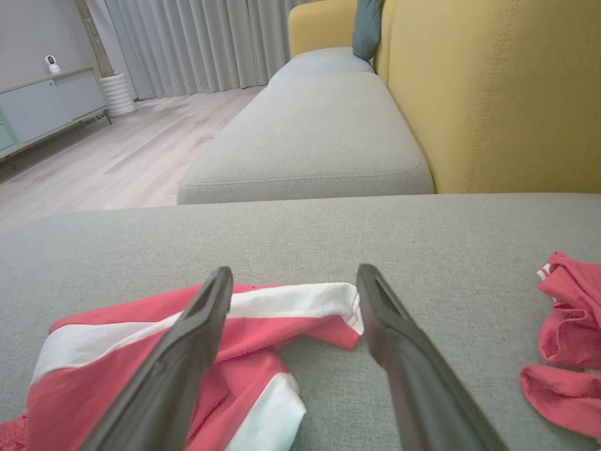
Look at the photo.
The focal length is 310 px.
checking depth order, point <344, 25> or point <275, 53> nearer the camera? point <344, 25>
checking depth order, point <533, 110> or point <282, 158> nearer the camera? point <533, 110>
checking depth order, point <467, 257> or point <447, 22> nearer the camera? point <467, 257>
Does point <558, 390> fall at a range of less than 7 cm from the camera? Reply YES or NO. NO
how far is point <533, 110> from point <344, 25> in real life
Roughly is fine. 239 cm
